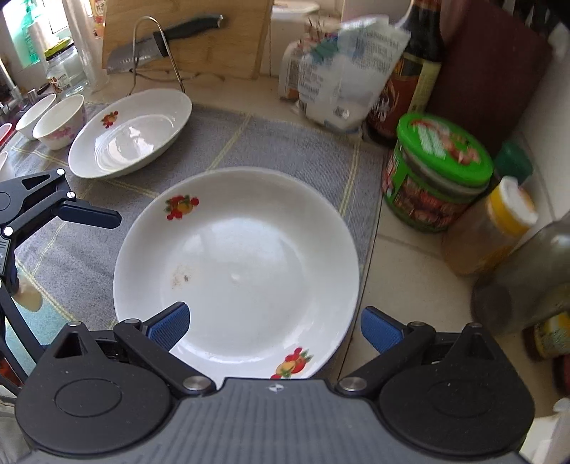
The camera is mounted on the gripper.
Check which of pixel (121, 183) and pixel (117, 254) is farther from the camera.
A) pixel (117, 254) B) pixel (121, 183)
B)
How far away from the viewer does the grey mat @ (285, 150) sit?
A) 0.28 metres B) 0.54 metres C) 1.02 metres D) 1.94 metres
A)
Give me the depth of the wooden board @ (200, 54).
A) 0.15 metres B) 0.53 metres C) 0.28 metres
C)
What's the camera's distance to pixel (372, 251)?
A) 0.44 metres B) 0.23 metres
B)
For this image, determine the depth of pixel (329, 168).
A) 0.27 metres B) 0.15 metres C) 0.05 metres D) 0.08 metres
A)
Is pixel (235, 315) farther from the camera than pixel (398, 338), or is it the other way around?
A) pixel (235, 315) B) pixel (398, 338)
A)
